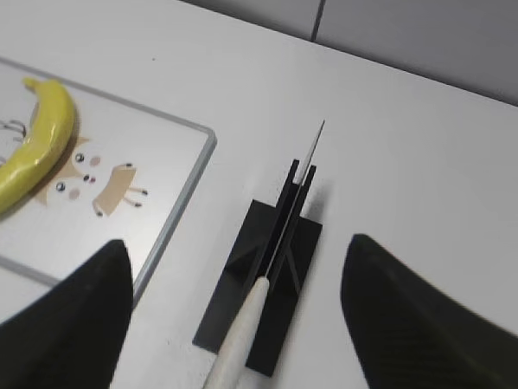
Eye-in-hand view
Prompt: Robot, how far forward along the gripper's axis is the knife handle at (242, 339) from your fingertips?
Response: 9.9 cm

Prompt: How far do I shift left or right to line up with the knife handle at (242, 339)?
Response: right: 0.3 cm

